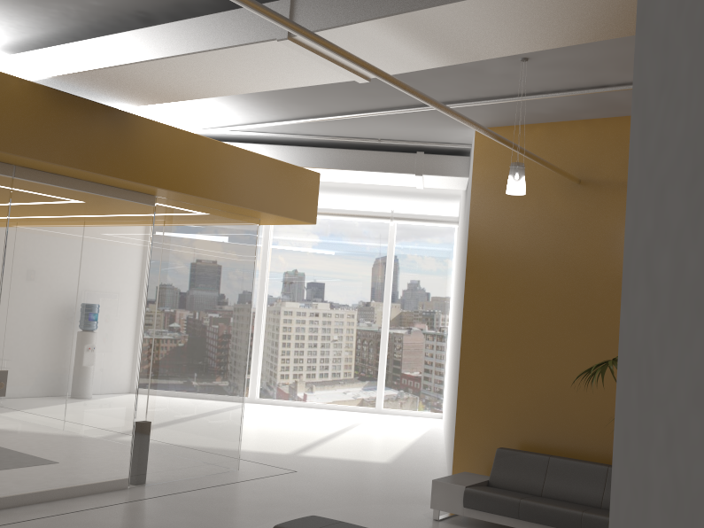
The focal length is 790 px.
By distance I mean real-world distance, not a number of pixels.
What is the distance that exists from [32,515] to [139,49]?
4.42 m

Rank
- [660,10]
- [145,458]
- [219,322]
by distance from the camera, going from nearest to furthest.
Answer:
[660,10]
[145,458]
[219,322]

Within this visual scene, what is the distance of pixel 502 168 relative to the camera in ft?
30.7

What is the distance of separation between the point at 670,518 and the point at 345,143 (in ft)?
33.5

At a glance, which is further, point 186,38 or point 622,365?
point 186,38

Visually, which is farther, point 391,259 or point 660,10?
point 391,259

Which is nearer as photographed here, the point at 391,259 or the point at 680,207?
the point at 680,207

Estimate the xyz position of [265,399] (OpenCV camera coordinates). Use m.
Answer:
(-1.95, 3.04, 17.75)

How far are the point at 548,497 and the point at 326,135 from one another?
5.46m

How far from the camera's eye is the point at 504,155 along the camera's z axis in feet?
30.7

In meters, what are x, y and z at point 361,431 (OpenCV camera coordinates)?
(0.18, 3.09, 14.46)

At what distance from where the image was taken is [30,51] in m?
7.53

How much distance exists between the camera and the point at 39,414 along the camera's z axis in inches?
313

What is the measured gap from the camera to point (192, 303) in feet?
31.2

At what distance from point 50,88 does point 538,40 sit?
4.56m

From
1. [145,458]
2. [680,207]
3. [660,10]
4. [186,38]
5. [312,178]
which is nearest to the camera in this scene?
[680,207]

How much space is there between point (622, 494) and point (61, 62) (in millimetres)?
6996

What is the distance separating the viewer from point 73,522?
24.1ft

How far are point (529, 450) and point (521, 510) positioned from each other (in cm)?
124

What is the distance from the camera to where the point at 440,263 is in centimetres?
1759

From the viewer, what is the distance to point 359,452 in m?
12.2

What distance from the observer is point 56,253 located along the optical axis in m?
8.05

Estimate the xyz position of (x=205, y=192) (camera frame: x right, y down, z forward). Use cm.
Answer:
(-166, -81, 898)
